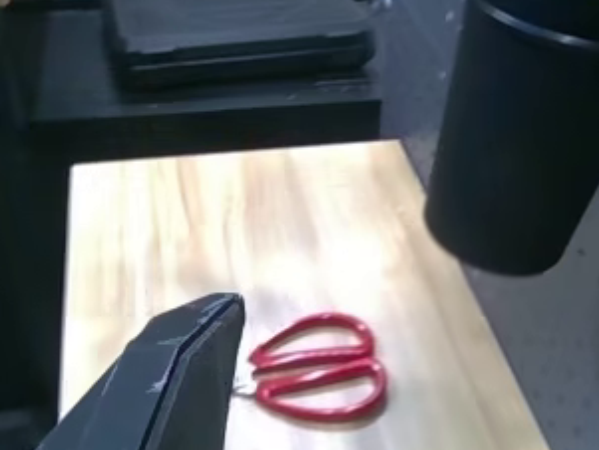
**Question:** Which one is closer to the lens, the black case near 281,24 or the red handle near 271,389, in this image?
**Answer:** red handle

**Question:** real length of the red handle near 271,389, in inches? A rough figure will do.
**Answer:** 3

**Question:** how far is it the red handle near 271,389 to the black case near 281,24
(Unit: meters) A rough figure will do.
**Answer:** 0.66

